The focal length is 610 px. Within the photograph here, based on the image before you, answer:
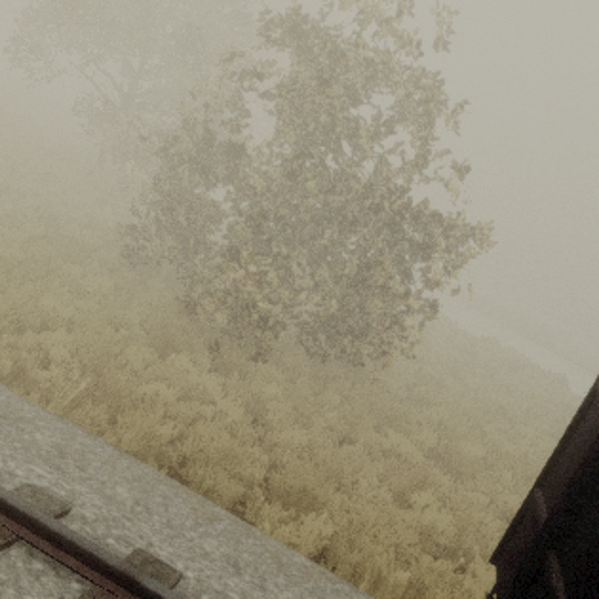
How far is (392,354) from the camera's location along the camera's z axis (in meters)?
12.1

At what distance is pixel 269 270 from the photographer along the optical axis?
11.0 m

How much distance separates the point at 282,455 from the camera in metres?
8.30

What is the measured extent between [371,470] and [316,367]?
434 cm

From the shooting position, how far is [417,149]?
12462 mm

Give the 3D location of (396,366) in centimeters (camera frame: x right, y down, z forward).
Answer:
(238, 167, 1464)

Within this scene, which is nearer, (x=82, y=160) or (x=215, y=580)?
(x=215, y=580)

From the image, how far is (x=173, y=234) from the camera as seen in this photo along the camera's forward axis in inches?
536

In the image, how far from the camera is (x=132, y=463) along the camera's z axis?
6.18 meters

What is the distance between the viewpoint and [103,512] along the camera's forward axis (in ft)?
16.3

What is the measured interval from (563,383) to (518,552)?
2445 centimetres

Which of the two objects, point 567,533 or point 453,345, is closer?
point 567,533

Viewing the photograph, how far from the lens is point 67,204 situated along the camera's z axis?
56.4ft

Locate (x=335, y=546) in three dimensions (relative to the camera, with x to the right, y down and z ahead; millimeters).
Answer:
(408, 2781, 6570)

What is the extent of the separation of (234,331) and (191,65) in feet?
44.7

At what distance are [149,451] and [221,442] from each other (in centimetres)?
95

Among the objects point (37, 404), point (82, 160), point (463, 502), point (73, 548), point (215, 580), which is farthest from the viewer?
point (82, 160)

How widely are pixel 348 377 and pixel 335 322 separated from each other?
1.46 metres

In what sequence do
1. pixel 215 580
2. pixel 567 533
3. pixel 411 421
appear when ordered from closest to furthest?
pixel 567 533, pixel 215 580, pixel 411 421

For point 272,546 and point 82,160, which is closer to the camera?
point 272,546

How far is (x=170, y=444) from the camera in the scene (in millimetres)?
7437
